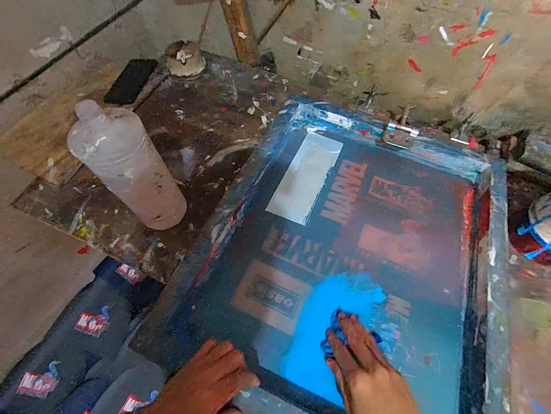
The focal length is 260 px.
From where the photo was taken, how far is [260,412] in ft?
0.996

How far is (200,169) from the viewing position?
531 millimetres

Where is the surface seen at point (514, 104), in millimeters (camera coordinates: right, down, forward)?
(495, -212, 537)

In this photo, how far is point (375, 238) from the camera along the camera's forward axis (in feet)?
1.512

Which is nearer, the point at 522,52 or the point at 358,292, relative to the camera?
the point at 358,292

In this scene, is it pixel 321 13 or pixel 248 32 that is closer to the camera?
pixel 321 13

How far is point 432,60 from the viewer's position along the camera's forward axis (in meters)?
0.540

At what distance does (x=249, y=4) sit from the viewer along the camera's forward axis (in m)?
0.588

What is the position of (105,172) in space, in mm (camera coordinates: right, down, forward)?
(-199, -41, 305)

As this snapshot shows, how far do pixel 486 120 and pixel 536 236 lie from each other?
28.5cm

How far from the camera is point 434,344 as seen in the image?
38.2 centimetres

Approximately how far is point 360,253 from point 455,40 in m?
0.446

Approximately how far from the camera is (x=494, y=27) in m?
0.456

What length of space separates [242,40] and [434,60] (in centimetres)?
44.1

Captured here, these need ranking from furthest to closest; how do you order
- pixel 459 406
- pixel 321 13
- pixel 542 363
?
pixel 321 13, pixel 542 363, pixel 459 406

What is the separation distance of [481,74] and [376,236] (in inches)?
15.70

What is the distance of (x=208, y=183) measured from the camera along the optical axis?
0.520m

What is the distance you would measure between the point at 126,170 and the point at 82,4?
26.67 inches

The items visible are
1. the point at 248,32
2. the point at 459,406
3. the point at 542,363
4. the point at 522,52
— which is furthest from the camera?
the point at 248,32

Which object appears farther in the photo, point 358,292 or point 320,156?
point 320,156

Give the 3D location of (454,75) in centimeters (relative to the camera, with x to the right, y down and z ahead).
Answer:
(37.4, -27.4, 54.3)

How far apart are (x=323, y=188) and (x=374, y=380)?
1.048 ft

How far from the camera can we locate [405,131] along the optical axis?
1.695ft
